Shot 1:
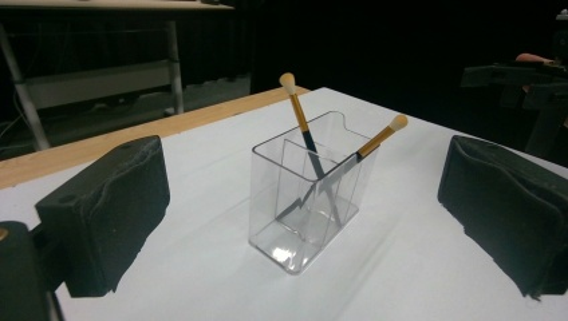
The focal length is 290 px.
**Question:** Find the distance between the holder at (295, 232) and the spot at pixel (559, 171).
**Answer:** 48.7 centimeters

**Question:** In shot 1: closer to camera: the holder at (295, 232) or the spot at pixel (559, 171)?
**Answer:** The holder at (295, 232)

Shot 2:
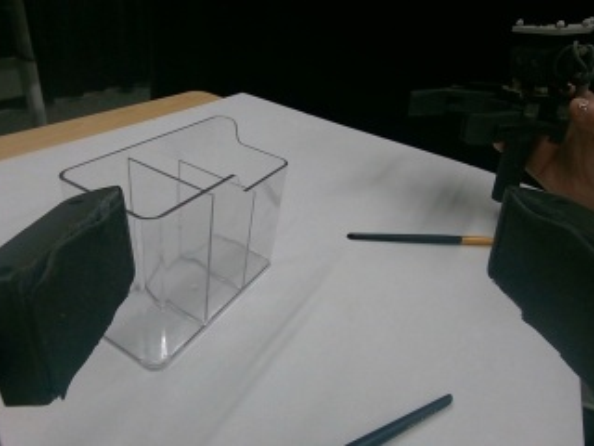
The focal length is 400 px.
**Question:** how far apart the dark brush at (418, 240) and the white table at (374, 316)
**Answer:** 11.7 centimeters

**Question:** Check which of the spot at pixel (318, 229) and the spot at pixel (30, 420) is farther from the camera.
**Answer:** The spot at pixel (318, 229)

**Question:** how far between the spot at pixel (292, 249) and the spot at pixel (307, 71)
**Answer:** 82.1 centimeters

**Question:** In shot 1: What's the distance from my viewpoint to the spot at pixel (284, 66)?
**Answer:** 139.9 centimeters

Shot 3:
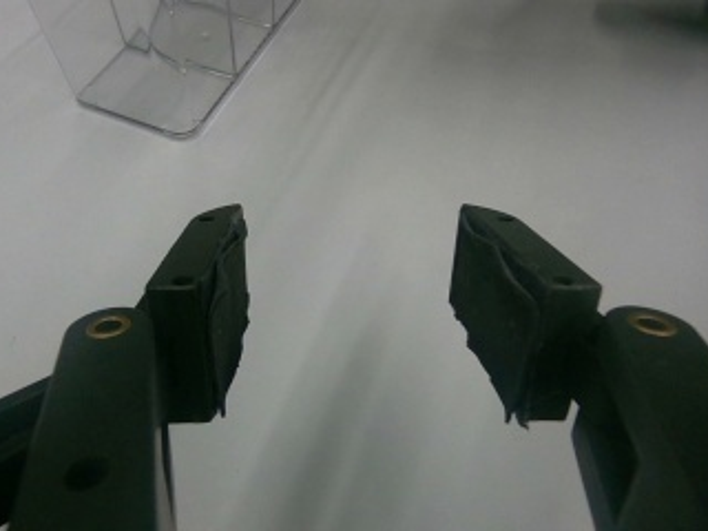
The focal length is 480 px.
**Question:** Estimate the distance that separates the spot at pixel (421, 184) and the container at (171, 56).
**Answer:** 12.5 centimeters

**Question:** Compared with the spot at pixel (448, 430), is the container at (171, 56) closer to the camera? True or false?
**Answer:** False

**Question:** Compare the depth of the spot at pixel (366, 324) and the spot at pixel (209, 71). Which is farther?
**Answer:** The spot at pixel (209, 71)

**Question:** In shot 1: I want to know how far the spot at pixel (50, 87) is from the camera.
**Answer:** 137.0 centimeters

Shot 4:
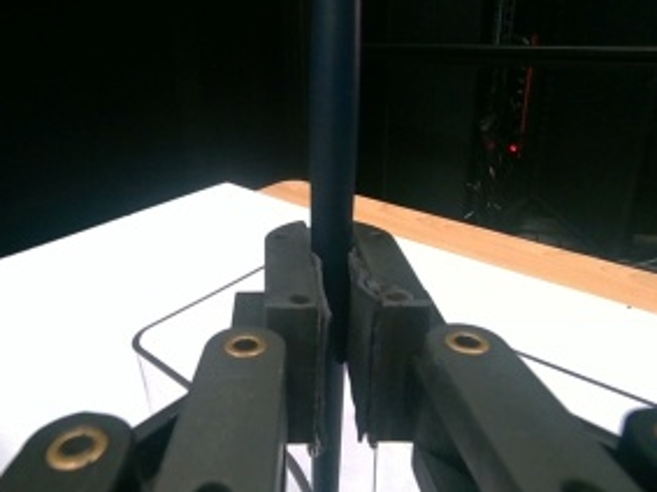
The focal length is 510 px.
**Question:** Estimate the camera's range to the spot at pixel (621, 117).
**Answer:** 147.5 centimeters

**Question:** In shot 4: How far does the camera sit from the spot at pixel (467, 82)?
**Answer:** 143.4 centimeters

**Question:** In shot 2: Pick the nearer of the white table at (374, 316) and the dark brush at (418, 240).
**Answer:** The white table

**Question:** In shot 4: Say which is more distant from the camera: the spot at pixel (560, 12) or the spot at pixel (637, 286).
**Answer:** The spot at pixel (560, 12)

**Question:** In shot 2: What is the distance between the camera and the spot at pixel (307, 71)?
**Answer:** 104.5 centimeters

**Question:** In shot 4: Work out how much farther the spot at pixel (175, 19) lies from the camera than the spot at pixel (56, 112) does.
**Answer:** 19.0 centimeters

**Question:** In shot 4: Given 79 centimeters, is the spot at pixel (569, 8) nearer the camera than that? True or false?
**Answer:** False

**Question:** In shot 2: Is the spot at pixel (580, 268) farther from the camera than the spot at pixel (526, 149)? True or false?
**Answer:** False

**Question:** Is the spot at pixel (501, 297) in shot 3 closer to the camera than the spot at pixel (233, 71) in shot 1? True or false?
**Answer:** True

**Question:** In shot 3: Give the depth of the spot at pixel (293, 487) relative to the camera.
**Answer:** 13.5 centimeters

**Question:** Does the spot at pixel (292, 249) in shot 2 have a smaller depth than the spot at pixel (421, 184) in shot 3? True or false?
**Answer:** False

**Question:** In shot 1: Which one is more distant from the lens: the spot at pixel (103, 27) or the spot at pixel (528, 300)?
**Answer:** The spot at pixel (103, 27)

